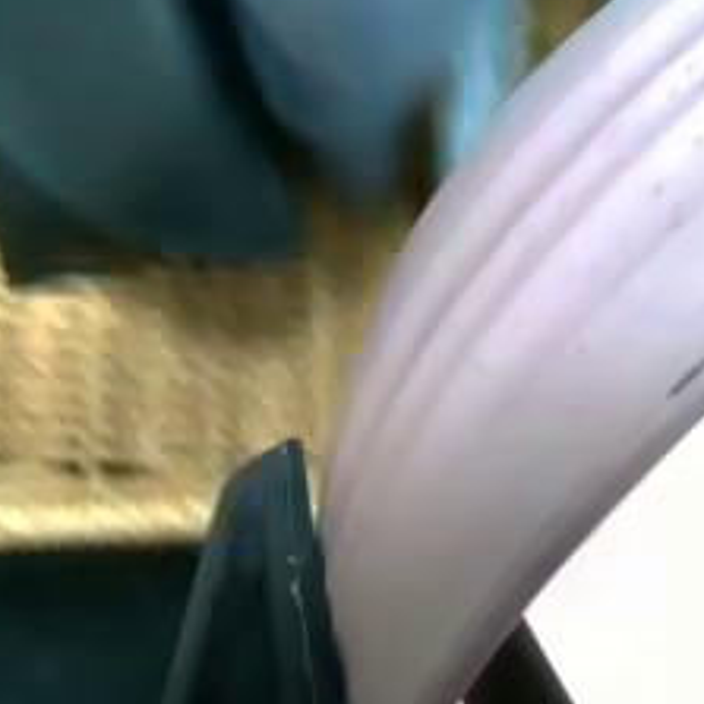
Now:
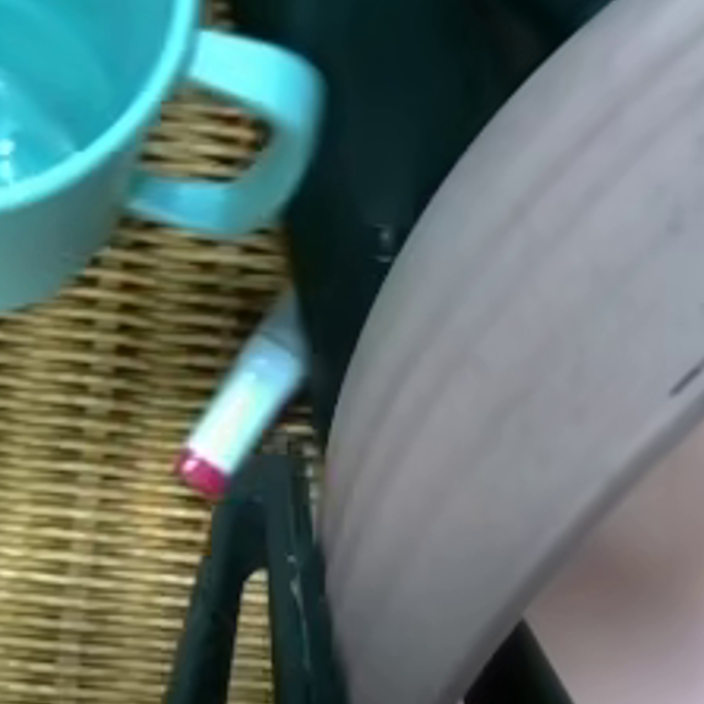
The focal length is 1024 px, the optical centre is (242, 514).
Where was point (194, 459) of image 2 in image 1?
out of view
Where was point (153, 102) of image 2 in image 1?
out of view
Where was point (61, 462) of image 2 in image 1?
out of view
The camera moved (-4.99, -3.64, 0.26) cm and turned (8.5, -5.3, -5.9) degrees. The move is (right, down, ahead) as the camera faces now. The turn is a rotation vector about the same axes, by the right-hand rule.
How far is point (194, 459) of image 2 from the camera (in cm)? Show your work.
In image 1: out of view, so can't triangulate
Estimated depth ≈ 22.9 cm
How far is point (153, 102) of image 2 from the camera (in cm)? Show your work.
In image 1: out of view, so can't triangulate
Estimated depth ≈ 15.0 cm
